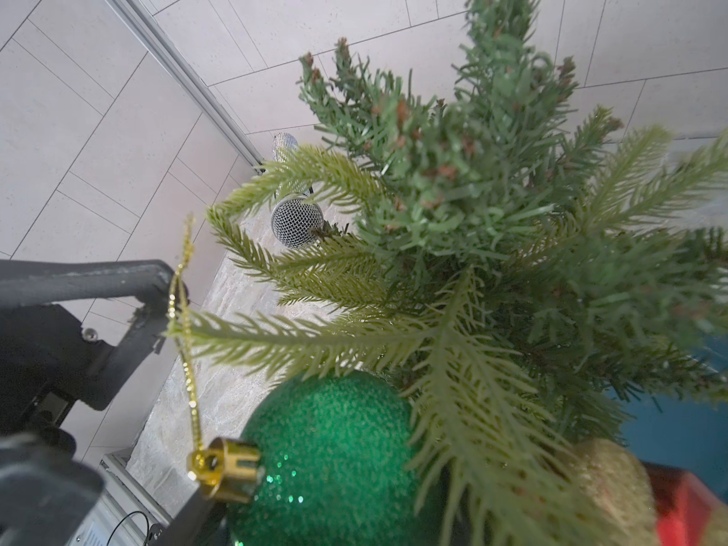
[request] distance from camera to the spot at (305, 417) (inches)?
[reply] It's about 2.7 inches away.
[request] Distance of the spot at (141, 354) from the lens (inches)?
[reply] Maybe 4.8 inches.
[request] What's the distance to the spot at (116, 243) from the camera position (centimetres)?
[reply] It's roughly 54.6 centimetres from the lens.
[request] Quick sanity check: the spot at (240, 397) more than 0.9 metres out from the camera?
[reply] no
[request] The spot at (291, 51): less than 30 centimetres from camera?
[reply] no
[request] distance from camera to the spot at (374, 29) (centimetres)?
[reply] About 44.5 centimetres from the camera.
